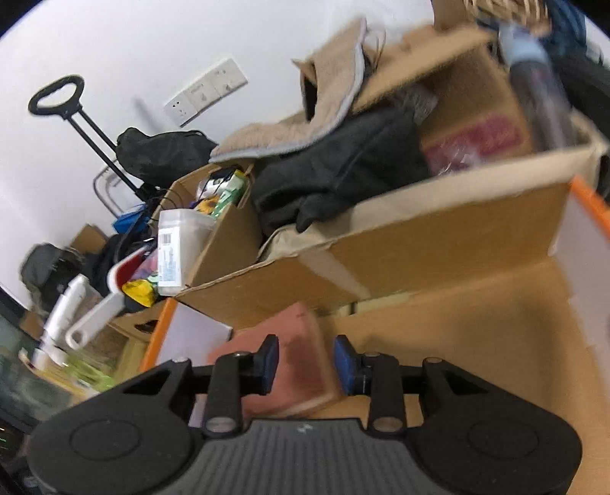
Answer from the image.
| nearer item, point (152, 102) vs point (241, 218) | point (241, 218) |
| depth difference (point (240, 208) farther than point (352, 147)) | 9.5cm |
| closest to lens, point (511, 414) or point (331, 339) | point (511, 414) |
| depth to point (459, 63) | 22.3cm |
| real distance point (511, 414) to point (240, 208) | 31.6cm |
